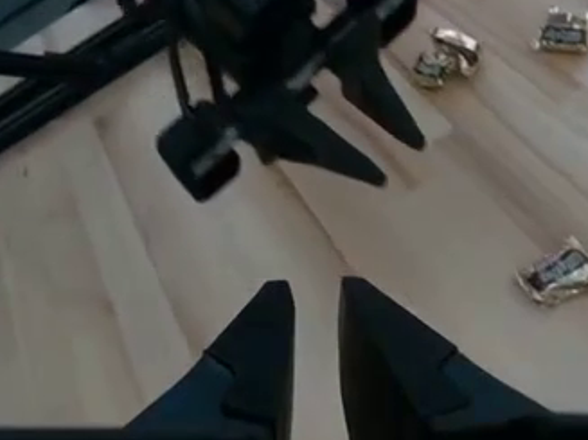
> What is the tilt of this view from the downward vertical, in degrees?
35 degrees.
